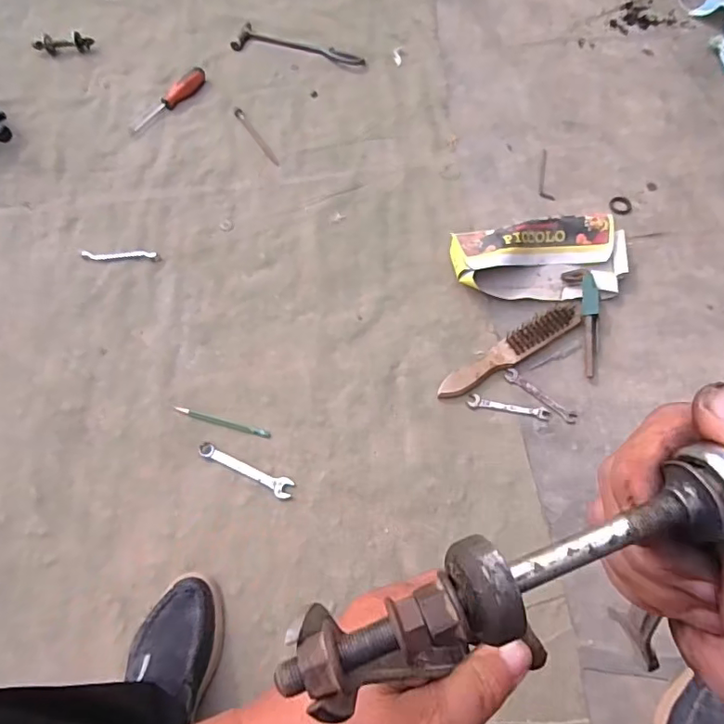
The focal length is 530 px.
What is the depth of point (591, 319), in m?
0.82
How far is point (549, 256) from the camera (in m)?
0.85
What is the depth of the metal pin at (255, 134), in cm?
103.3
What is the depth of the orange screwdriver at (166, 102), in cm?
106.3
